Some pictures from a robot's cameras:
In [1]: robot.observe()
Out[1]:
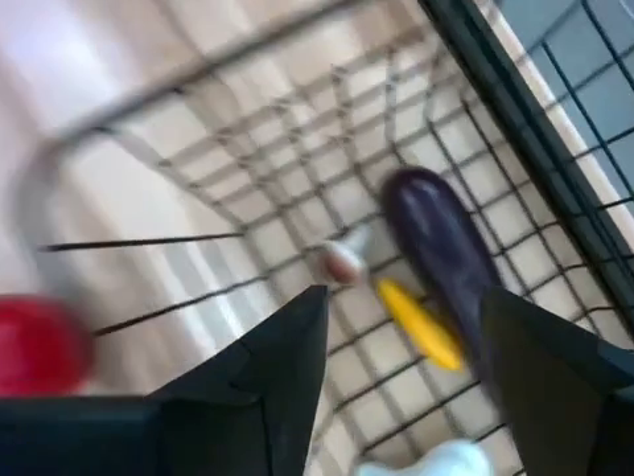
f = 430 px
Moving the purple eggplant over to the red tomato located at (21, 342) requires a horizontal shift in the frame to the left.
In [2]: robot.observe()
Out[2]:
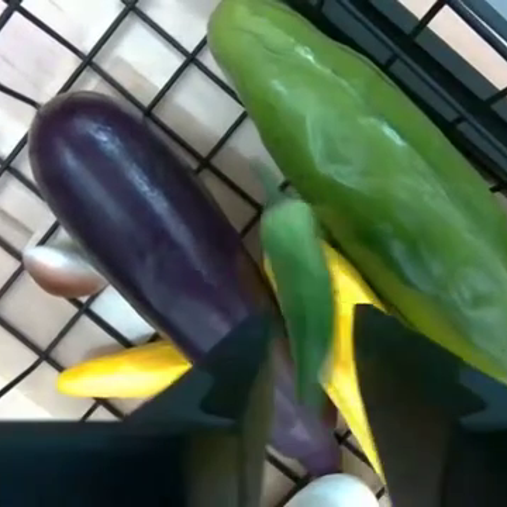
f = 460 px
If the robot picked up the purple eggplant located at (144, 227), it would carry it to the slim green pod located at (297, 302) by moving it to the right in the frame.
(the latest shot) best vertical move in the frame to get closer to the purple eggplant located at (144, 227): up
